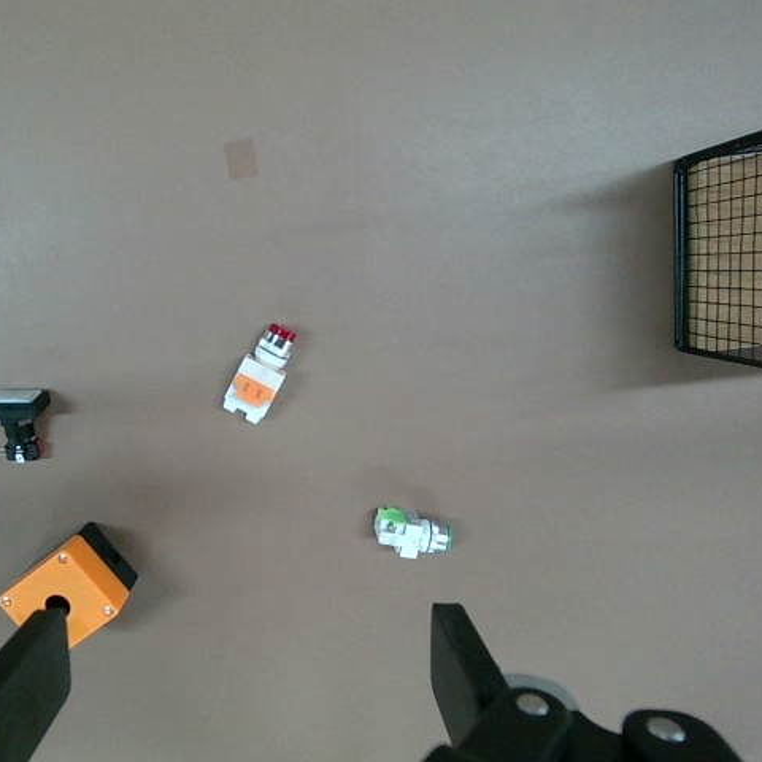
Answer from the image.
Q: How far in front of the end effector tip, along its axis, is the orange block @ x=84, y=578?
A: About 32.9 cm along the axis.
Q: lateral delta fingertips to the orange block @ x=84, y=578
A: Close to 16.1 cm to the left.
